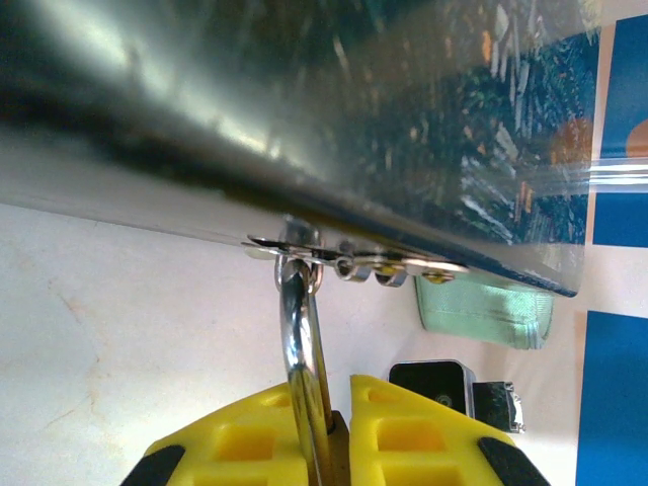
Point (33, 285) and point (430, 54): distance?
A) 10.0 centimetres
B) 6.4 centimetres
A) 10.0 centimetres
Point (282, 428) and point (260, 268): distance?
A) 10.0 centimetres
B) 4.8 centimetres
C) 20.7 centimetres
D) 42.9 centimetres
A) 10.0 centimetres
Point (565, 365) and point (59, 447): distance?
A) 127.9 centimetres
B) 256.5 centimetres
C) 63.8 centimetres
C) 63.8 centimetres
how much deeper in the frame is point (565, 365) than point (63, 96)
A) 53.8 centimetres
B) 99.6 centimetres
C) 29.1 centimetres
A) 53.8 centimetres
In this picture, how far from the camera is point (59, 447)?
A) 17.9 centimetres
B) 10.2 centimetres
B) 10.2 centimetres
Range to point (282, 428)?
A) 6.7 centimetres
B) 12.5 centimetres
A) 6.7 centimetres
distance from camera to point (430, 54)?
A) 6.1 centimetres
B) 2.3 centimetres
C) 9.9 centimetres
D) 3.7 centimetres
A) 6.1 centimetres
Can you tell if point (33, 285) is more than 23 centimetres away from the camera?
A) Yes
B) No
B) No
